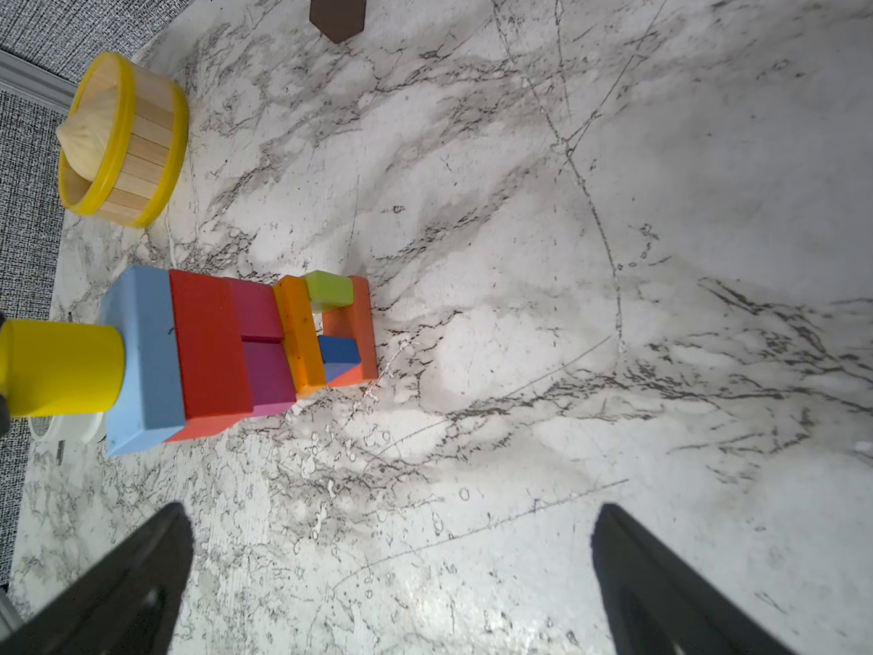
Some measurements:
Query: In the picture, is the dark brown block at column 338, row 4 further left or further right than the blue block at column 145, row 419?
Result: right
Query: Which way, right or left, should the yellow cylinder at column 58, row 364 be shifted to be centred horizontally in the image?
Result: right
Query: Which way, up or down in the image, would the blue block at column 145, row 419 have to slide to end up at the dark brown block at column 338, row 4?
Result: up
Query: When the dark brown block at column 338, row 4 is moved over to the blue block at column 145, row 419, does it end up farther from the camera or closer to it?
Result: closer
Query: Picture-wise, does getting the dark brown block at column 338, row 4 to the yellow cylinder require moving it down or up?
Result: down
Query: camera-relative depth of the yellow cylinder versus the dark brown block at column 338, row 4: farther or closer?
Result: closer
